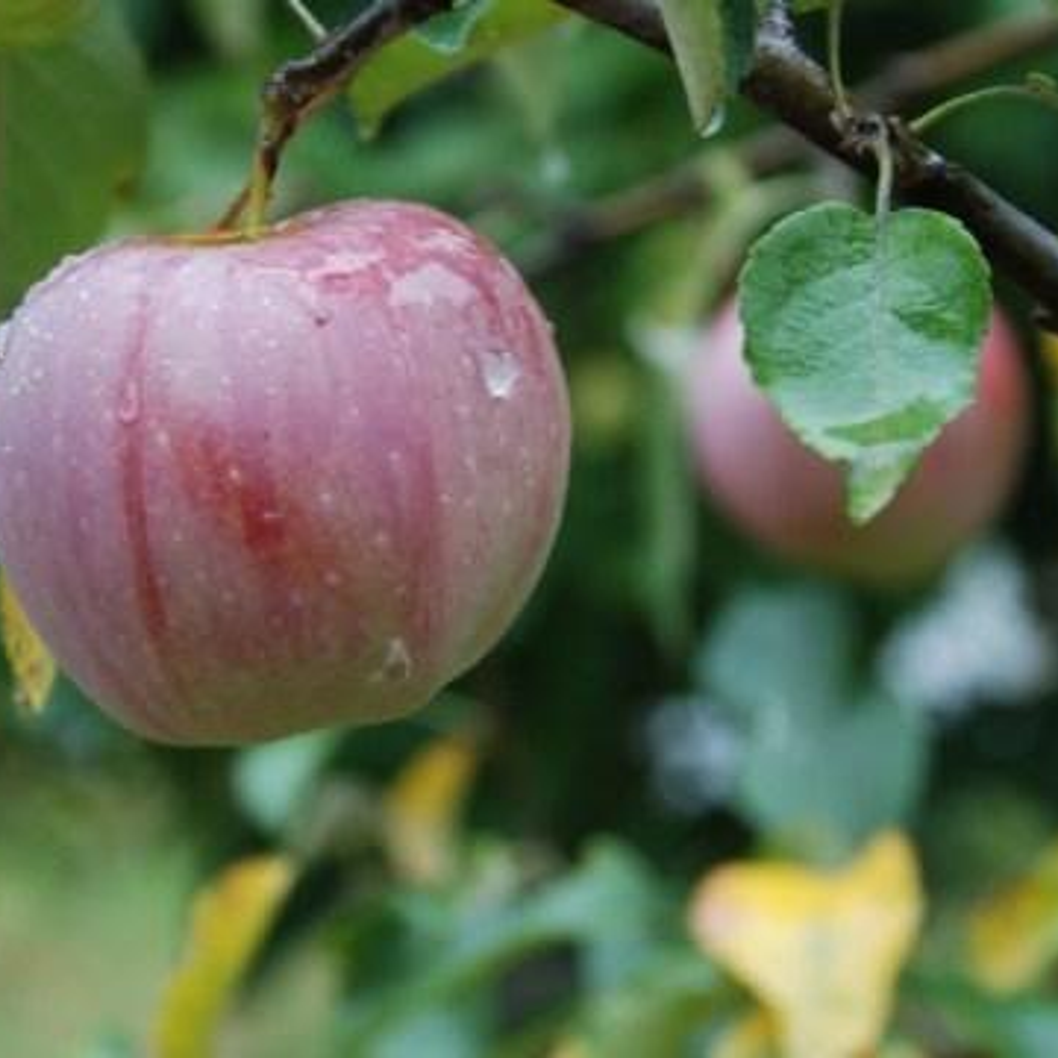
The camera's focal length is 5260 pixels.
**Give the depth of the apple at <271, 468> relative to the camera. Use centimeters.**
67.5 cm.

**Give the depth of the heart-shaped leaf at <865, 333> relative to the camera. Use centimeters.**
66.0 cm.

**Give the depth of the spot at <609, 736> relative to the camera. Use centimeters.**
163.2 cm.

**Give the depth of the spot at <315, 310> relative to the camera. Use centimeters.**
67.5 cm.

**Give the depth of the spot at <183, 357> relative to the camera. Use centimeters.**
67.5 cm.

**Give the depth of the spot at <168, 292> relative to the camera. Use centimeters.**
67.9 cm.

